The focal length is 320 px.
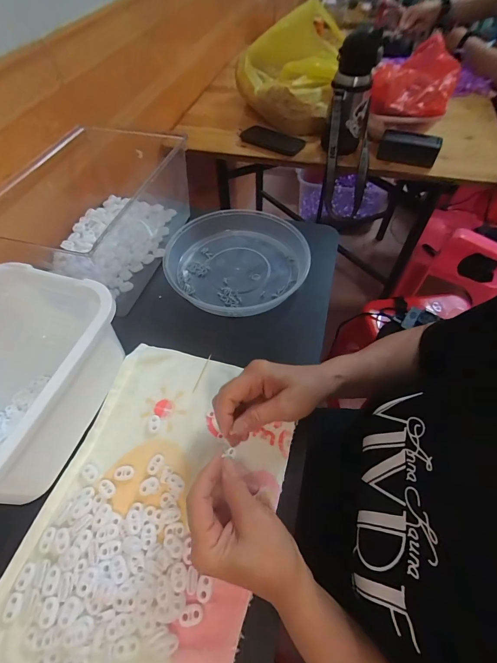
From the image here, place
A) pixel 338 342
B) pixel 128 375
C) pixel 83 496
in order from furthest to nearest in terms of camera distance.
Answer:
1. pixel 338 342
2. pixel 128 375
3. pixel 83 496

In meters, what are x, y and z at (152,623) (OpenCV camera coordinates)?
(-0.085, 0.259, 0.282)

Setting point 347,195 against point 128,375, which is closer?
point 128,375

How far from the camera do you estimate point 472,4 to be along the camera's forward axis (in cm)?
119.2

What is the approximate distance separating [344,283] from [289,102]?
3.178ft

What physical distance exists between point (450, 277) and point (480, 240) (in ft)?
0.704

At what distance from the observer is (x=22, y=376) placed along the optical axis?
449 mm

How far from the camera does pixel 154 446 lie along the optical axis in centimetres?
37.7

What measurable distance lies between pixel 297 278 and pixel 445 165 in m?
0.535

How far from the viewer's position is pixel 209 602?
0.971ft

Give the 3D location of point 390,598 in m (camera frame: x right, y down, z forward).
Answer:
(0.111, 0.209, 0.250)

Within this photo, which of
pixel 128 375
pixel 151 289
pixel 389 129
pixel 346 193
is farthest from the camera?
pixel 346 193

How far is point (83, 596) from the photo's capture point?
0.289 meters

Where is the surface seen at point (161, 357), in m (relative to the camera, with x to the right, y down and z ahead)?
(-0.122, 0.036, 0.445)

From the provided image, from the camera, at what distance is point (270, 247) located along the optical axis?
58.9 cm

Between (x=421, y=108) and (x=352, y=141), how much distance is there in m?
0.164

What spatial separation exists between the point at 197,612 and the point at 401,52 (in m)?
1.683

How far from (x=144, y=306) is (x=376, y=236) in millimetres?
1620

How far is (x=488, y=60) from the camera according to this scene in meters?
1.034

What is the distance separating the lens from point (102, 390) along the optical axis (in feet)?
1.331

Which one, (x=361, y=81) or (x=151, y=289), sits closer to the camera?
(x=151, y=289)

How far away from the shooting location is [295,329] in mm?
505

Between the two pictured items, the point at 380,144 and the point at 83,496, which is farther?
the point at 380,144
